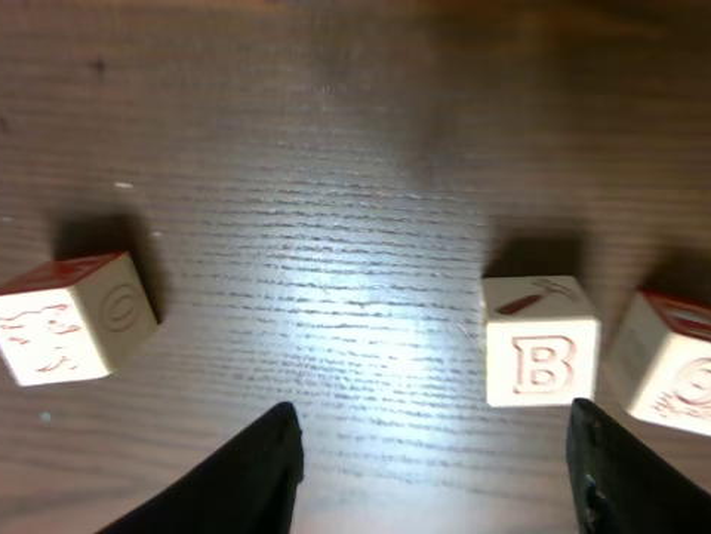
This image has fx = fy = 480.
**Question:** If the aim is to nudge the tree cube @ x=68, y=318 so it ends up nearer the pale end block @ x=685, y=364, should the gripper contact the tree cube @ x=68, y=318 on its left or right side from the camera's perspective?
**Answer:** Left

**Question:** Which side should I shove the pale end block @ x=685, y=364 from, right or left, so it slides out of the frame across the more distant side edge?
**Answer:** Right

